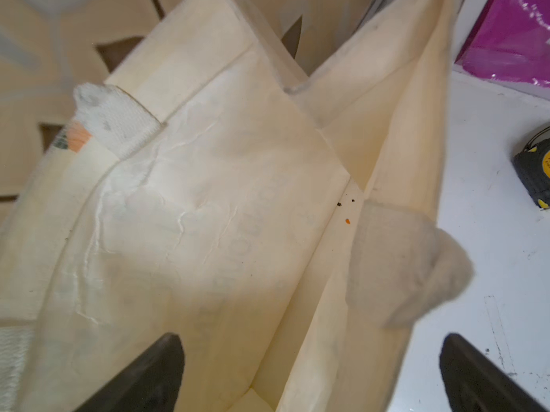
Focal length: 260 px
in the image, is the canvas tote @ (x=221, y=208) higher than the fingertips Yes.
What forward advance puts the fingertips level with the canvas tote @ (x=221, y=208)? About 0.149 m.
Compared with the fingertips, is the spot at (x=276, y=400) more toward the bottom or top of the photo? Bottom.
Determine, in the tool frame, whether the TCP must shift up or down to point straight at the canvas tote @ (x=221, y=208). Down.
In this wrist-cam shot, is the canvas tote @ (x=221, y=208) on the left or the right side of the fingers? Left.
